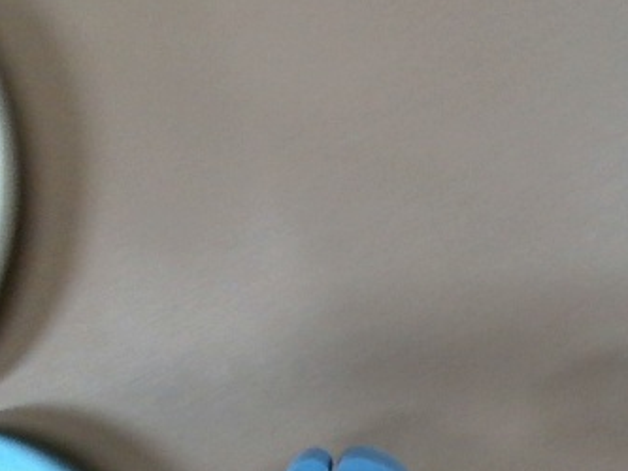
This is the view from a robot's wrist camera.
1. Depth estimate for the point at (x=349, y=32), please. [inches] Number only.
9.6
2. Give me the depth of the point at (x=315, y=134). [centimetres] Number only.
24.8
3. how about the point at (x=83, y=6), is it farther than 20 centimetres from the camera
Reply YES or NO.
YES
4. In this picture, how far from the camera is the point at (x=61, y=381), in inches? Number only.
11.3
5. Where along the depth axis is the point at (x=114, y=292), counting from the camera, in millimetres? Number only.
278
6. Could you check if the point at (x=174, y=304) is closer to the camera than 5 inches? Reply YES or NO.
NO
